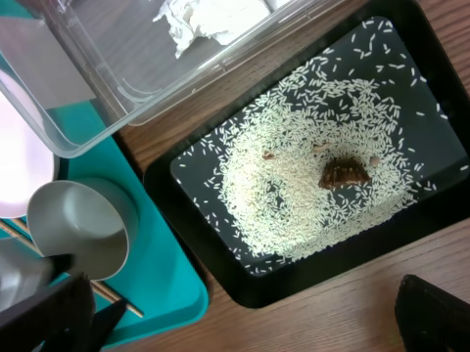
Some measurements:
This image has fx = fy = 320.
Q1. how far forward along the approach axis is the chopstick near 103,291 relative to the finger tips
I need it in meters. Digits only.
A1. 0.239

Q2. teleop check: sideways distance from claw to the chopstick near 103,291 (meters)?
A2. 0.185 to the left

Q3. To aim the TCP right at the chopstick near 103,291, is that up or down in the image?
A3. down

